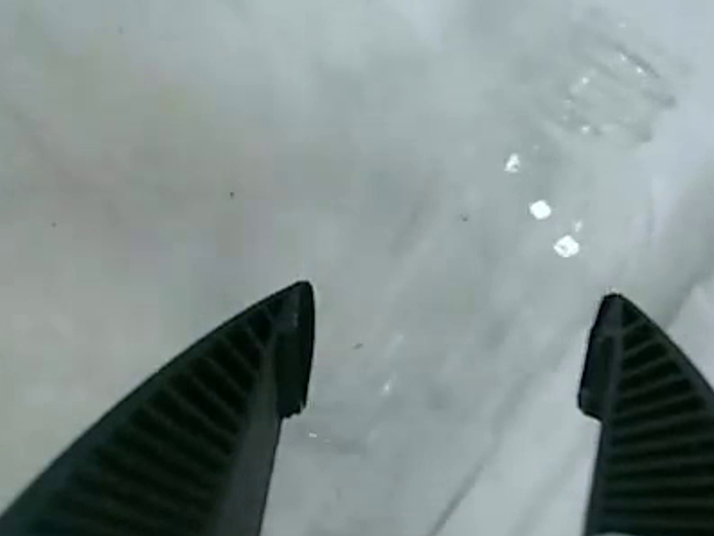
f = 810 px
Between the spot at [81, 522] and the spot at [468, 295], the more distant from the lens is the spot at [468, 295].
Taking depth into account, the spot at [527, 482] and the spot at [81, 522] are 12.3 cm apart.
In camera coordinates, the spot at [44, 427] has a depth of 18.8 cm.
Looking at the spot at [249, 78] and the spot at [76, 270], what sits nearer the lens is the spot at [249, 78].
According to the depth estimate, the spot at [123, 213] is 16.0 cm from the camera.
